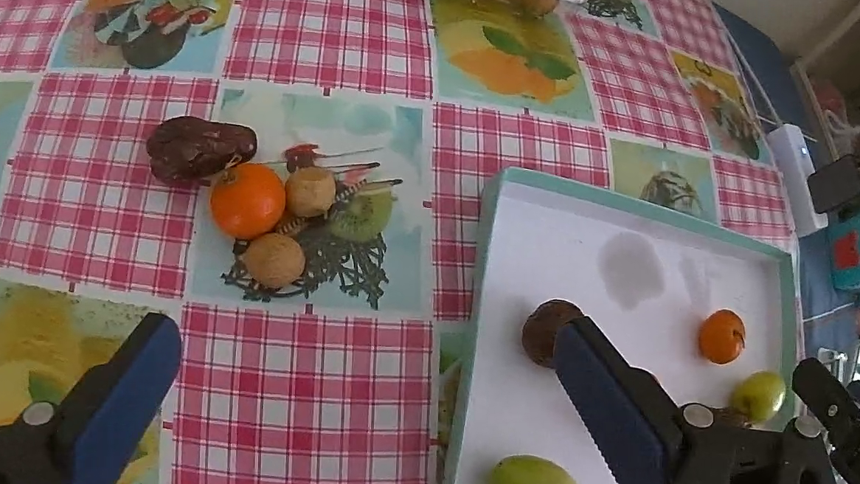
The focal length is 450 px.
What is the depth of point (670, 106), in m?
0.305
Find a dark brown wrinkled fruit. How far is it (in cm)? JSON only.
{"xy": [542, 326], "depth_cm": 20.0}
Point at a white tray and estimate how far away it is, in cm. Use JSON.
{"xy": [645, 269], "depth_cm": 25.0}
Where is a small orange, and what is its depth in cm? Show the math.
Position in the image: (247, 199)
Endpoints: (209, 201), (285, 201)
Apparent size = 285 − 209 = 76 px
True size ≈ 3.5 cm
Distance = focal length × true size ÷ apparent size = 450 × 3.5 ÷ 76 = 20.7 cm
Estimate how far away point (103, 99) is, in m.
0.235
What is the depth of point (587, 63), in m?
0.306
